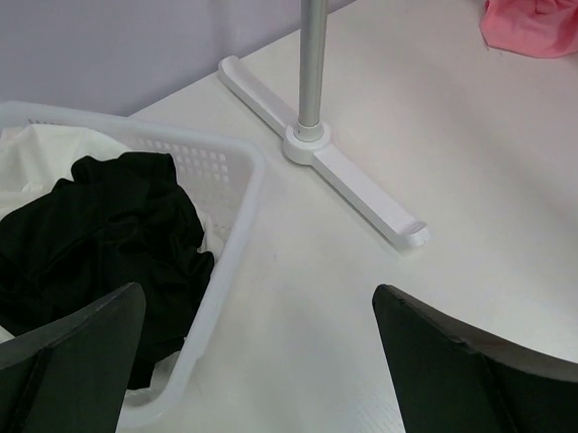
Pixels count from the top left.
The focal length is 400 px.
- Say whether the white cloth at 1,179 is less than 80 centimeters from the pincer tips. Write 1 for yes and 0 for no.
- 1
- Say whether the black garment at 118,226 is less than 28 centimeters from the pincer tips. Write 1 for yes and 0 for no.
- 1
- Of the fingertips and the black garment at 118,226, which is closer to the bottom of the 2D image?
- the fingertips
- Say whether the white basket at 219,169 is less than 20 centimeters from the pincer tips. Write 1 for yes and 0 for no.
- 0
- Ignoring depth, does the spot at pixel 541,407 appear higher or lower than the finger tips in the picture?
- lower
